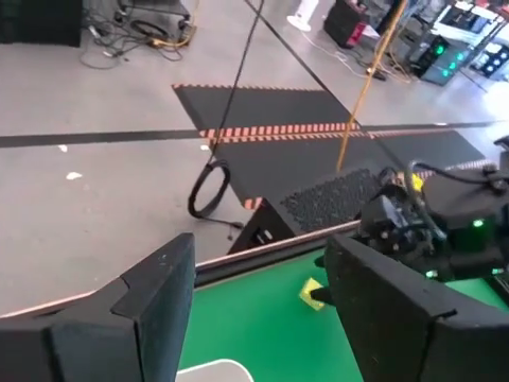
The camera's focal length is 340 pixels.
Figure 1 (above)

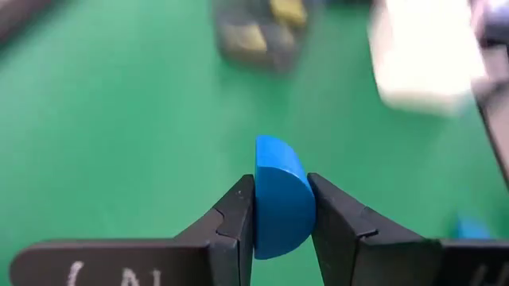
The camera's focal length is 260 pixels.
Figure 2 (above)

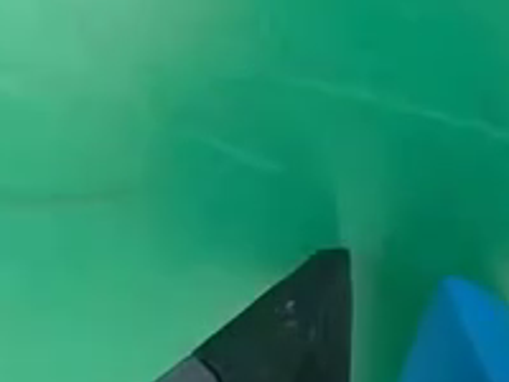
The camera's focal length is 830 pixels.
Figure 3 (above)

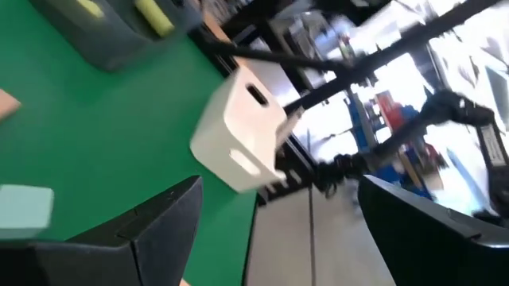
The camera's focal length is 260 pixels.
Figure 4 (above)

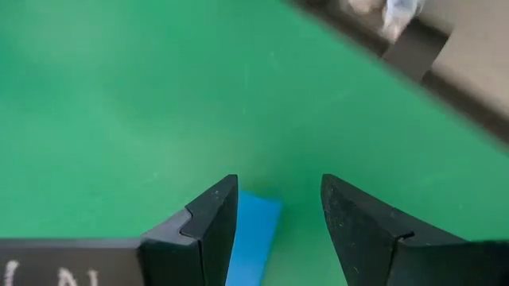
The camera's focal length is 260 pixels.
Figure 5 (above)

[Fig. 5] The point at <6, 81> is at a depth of 0.2 meters.
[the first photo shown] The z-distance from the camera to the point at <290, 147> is 2.2 meters.
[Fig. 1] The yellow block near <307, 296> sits 0.5 meters from the camera.
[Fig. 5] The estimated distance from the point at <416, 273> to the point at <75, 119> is 0.2 meters.
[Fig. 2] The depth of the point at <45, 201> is 0.3 meters.
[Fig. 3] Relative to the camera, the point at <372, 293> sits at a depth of 0.1 meters.
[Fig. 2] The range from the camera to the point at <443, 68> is 0.3 meters.
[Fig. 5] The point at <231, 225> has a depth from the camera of 0.1 meters.
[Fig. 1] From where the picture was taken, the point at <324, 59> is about 3.5 meters away.
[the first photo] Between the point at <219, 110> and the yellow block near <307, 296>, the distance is 1.9 meters.
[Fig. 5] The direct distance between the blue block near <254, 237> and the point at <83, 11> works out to 0.2 meters.
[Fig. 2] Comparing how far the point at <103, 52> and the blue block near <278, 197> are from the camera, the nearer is the blue block near <278, 197>.
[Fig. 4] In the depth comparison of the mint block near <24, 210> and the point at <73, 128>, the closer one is the mint block near <24, 210>.
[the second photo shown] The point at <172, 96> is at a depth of 0.4 meters.
